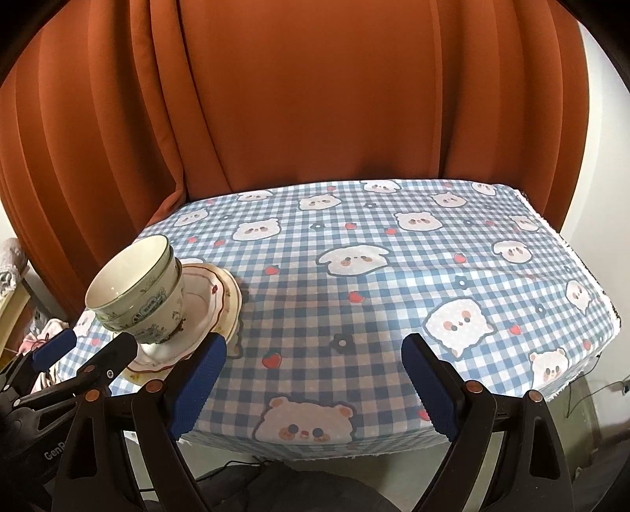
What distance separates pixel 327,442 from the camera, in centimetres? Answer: 19.2 cm
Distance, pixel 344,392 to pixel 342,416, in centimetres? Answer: 2.6 cm
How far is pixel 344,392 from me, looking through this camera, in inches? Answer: 9.0 in
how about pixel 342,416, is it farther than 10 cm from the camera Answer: yes
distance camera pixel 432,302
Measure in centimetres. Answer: 30.4 cm
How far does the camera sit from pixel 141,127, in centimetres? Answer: 48.5 cm
